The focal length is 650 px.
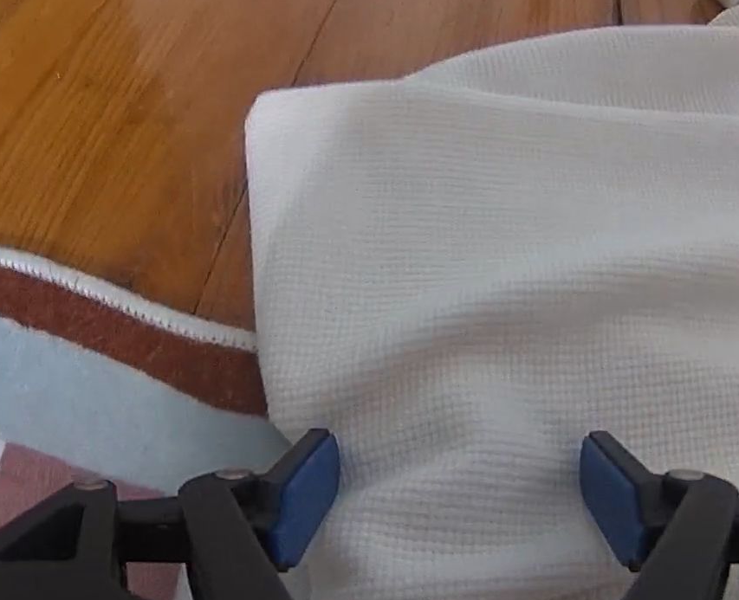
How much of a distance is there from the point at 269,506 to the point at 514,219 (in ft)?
0.357

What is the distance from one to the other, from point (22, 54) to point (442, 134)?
0.697 feet

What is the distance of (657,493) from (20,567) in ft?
0.324

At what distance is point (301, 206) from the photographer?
0.600 ft

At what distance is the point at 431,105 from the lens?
195 millimetres

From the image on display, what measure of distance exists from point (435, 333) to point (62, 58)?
0.221m

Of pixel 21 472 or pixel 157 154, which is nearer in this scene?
pixel 21 472

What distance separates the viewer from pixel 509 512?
13.6 centimetres

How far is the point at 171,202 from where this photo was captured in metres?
0.210

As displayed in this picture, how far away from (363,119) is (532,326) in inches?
3.37

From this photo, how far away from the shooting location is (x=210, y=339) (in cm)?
17.9

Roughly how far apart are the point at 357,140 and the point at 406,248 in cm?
4.2

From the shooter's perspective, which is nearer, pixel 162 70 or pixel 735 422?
pixel 735 422

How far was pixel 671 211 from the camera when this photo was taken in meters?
0.171

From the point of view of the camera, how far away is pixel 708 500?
8.6 cm

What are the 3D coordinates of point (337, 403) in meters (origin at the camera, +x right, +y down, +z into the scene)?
(-0.008, 0.024, 0.153)

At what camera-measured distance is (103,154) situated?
223 mm

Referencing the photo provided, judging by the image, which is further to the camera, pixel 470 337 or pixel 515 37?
pixel 515 37

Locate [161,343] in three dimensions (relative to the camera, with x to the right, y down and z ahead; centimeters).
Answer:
(-6.0, 1.2, 17.9)

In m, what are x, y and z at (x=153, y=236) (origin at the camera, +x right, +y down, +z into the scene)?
(-0.071, -0.021, 0.203)

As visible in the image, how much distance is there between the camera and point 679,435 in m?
0.142
